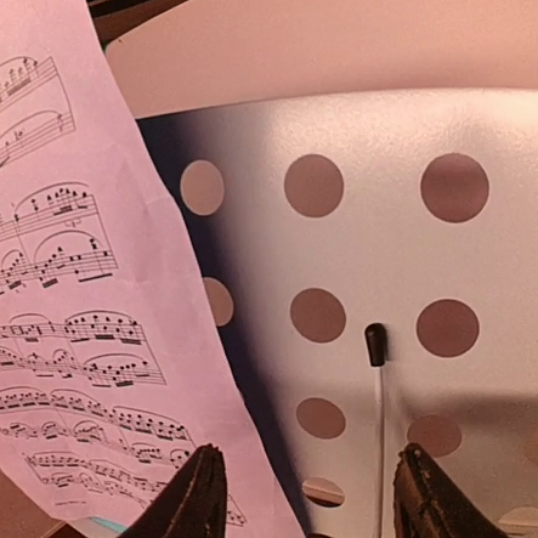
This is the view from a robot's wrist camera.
1. In which direction and by how much should the end effector translate sideways to align with the sheet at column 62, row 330?
(A) right 0.094 m (B) left 0.094 m
B
2. What is the remaining forward travel for the fingers to reach the sheet?
(A) 0.024 m (B) 0.051 m
B
